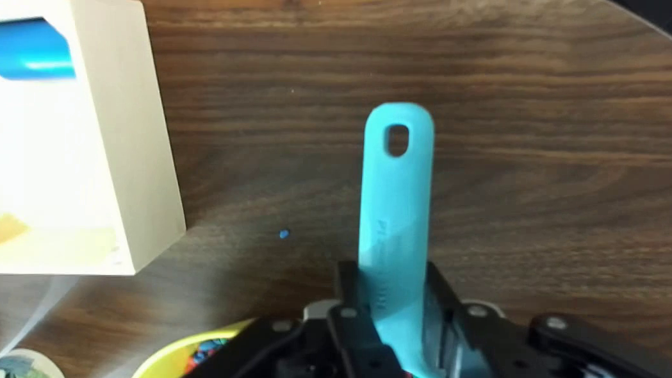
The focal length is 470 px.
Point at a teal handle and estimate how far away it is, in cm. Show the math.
Pixel: (397, 205)
Endpoints: (358, 251), (427, 248)
Span in the image = sqrt((427 - 358)**2 + (251 - 248)**2) = 69 px
Physical span ~ 2.2 cm
Distance from the camera = focal length * physical span / span in the image = 470 * 2.2 / 69 = 15.0 cm
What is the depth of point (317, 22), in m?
0.23
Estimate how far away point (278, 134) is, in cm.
26.0
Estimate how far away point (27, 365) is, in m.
0.35
